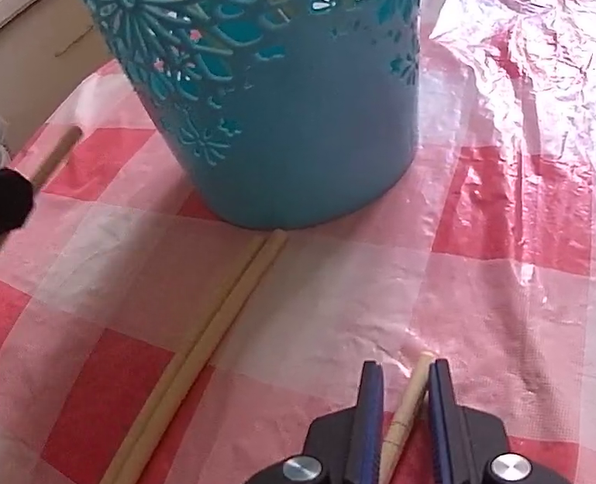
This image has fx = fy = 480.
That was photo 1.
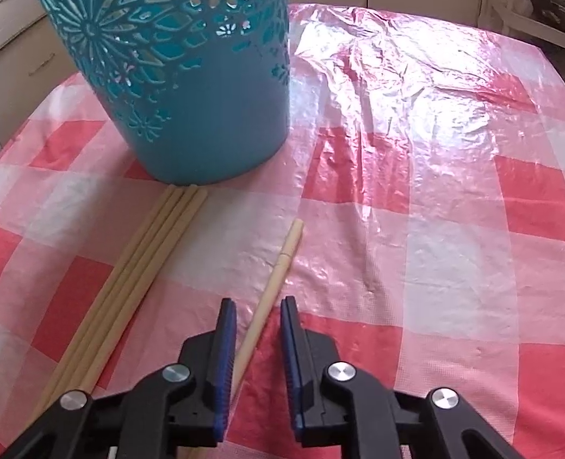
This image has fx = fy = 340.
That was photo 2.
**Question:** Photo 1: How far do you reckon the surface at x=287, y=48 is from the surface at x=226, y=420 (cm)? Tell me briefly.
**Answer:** I'd say 10.6 centimeters.

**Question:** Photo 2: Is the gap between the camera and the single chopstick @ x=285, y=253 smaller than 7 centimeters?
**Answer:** no

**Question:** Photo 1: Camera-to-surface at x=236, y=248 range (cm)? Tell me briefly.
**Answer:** It's 17.9 centimeters away.

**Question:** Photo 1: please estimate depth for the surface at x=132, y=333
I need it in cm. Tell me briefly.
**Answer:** About 16.6 centimeters from the camera.

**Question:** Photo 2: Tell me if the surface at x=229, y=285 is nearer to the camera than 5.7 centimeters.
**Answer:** no

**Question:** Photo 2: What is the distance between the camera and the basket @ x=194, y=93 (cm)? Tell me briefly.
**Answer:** Looks like 12.6 centimeters.

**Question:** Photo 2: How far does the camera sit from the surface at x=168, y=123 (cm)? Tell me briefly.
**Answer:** 13.7 centimeters from the camera.

